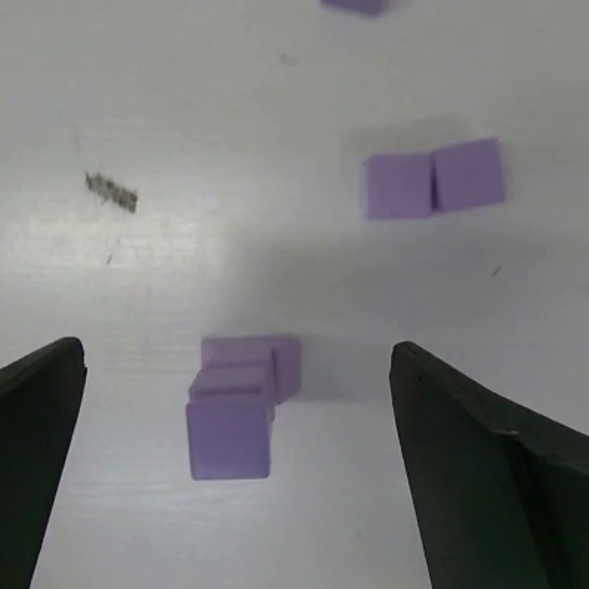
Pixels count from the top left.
Input: If the photo were read like a map with north at the top, which of the small lilac cube seen at <230, 425> or the block seen at <397, 176> would be further south?
Output: the small lilac cube
Input: If you flipped this picture across its vertical axis, on which side of the block seen at <397, 176> would the small lilac cube seen at <230, 425> be: left or right?
Output: right
Input: After trading the spots of the block seen at <397, 176> and the small lilac cube seen at <230, 425>, which way would the block seen at <397, 176> have moved in the picture, right or left?
Output: left
